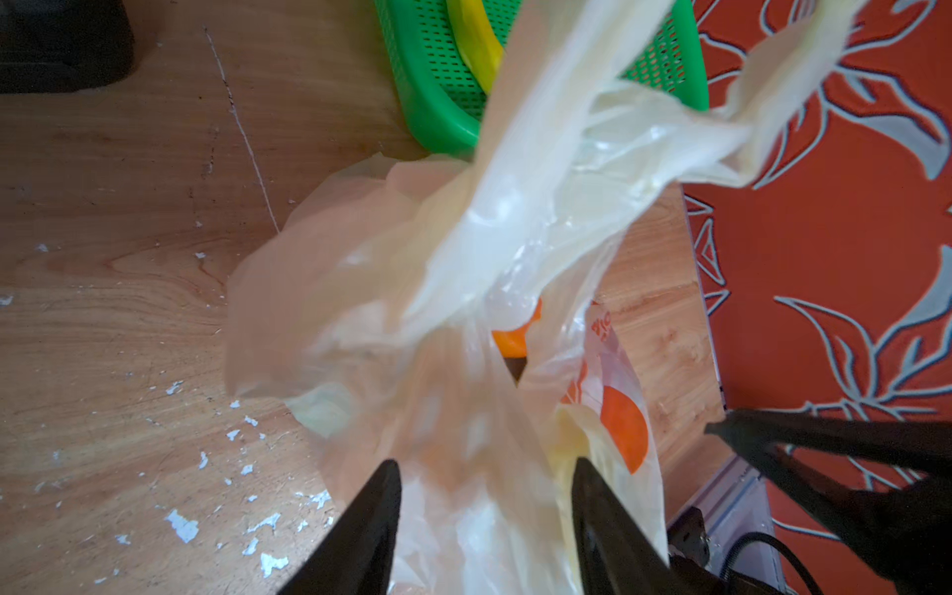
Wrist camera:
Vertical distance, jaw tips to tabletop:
7.2 in
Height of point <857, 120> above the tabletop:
7.0 in
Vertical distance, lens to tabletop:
10.6 in
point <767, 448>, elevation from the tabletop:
8.4 in
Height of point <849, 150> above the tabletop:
6.6 in
